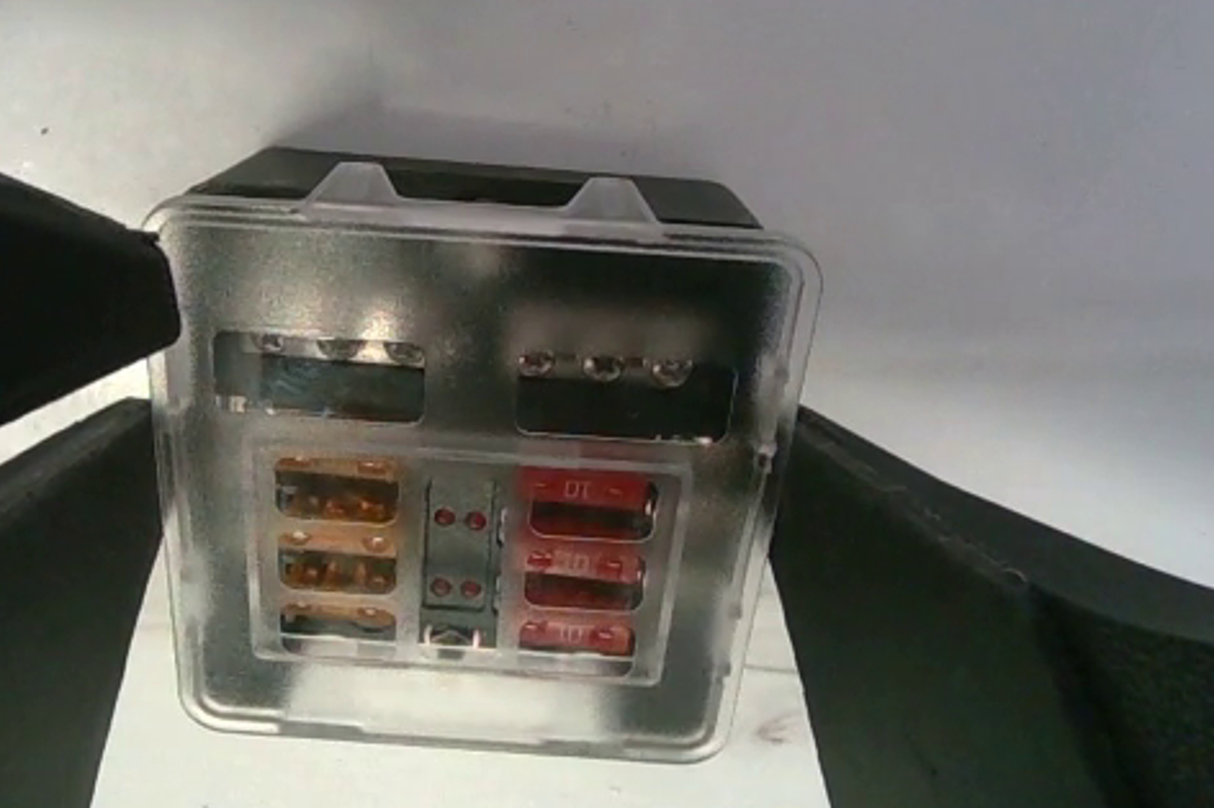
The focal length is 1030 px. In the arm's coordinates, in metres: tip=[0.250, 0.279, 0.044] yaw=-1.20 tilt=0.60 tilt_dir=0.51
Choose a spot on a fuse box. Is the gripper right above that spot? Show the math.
Fuse box: pixel (479, 405)
Spot straight below the gripper: (439, 432)
Gap right in the picture ≈ 0.008 m
Gap up in the picture ≈ 0.010 m
Picture right, in the arm's axes = (cos(yaw), sin(yaw)) = (cos(-1.20), sin(-1.20)) = (0.362, -0.932)
Picture up, in the arm's axes = (-sin(yaw), cos(yaw)) = (0.932, 0.362)
Move = gap right * picture right + gap up * picture up = 0.008 * (0.362, -0.932) + 0.010 * (0.932, 0.362) = (0.012, -0.004) m
Target = tip + move = (0.250, 0.279) + (0.012, -0.004) = (0.262, 0.275) m
Distance to move = sqrt(0.012^2 + (-0.004)^2) = 0.013 m
Lined up (within 0.02 m)? 0.013 < 0.02, so yes
